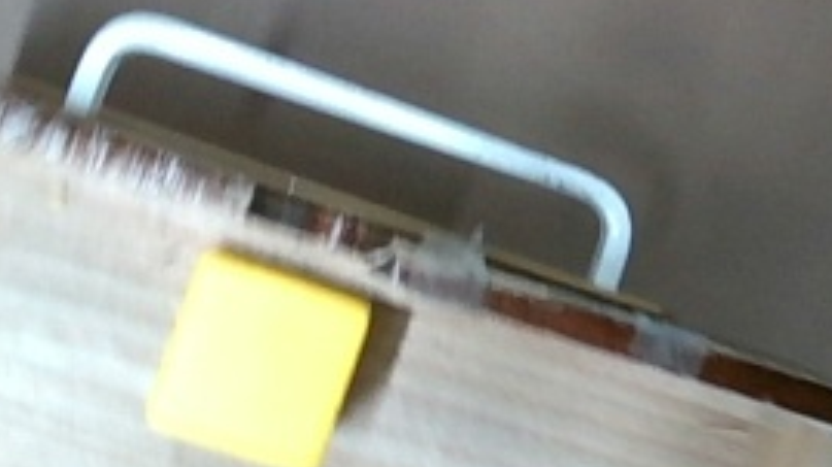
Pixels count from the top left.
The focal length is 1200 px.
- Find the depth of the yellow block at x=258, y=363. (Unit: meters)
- Maybe 0.333 meters.
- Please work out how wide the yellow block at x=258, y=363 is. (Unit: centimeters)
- Around 5.0 centimeters, I'd say.
